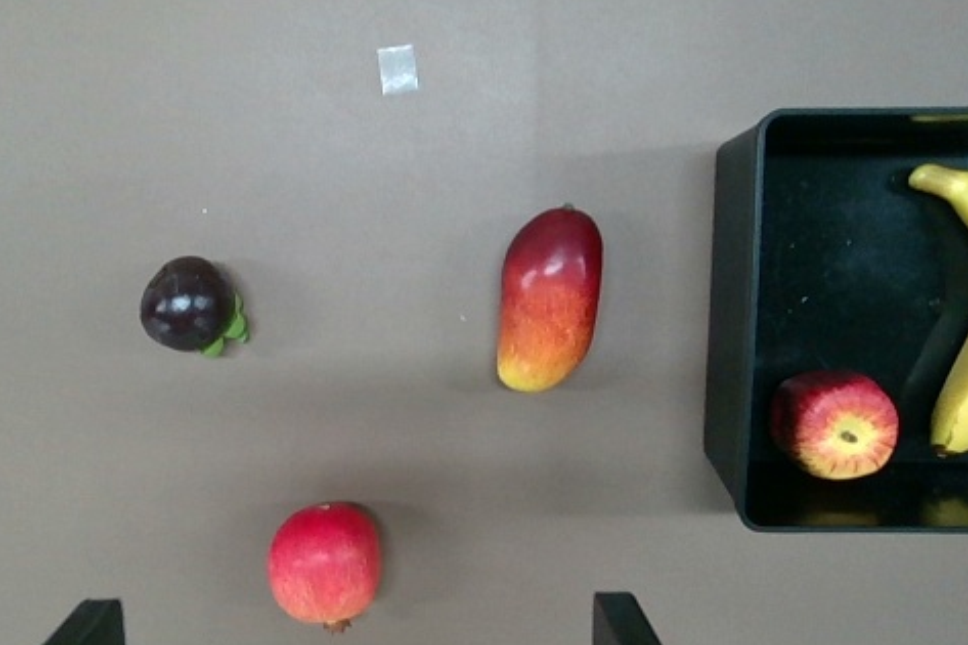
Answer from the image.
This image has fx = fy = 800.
At full length, the dark-red-and-yellow mango located at (555, 252) measures close to 4.5 inches.
The real-world width of the small dark purple fruit located at (191, 310) is close to 2.4 inches.
The 3D distance between the plain red pomegranate located at (322, 562) and the dark-red-and-yellow mango located at (555, 252) comes to 9.8 inches.
